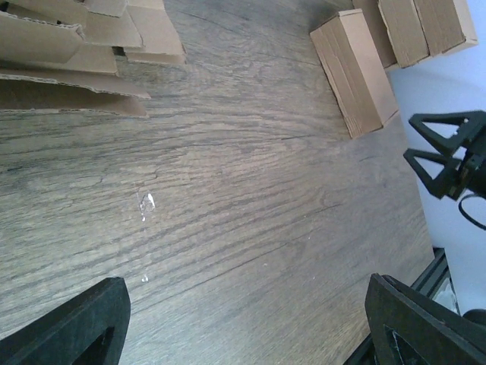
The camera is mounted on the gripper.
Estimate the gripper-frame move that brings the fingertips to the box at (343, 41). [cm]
right: 14.5, up: 8.1 and forward: 41.8

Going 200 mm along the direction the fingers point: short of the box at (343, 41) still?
yes

